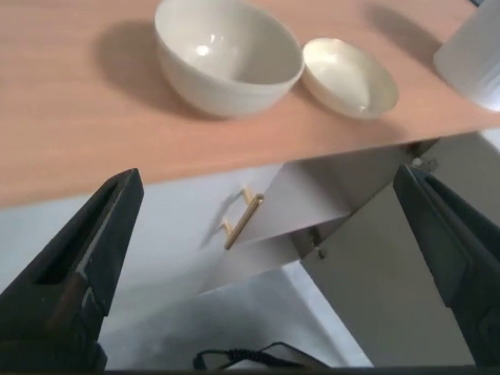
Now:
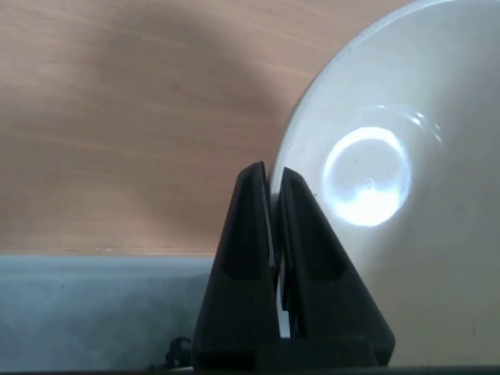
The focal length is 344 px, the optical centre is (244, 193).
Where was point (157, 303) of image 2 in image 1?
[168, 341]
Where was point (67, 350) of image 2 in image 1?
out of view
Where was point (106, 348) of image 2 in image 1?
out of view
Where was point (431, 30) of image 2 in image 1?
out of view
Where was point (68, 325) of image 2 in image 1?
out of view
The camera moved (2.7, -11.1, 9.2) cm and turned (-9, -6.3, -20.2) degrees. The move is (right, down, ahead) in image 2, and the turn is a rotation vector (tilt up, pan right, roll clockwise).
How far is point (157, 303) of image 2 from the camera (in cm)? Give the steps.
Match in image 1: (168, 341)
Lens distortion: small
With the camera's turn undone = (168, 341) rotated by (9, 6.3, 20.2) degrees = (175, 253)
Shift in y = 253 - 303 = -50 px
Pixels from centre = 253 - 193 = 60 px
Depth = (focal length * move down - pixels from centre * move ahead) / shift = (344 * (-11.1) - 60 * 9.2) / (-50) = (-3818.4 - 552) / (-50) = -4370.4 / (-50) = 87.4 cm
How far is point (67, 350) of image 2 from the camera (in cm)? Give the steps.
Match in image 1: out of view, so can't triangulate
Estimated depth: about 78.0 cm
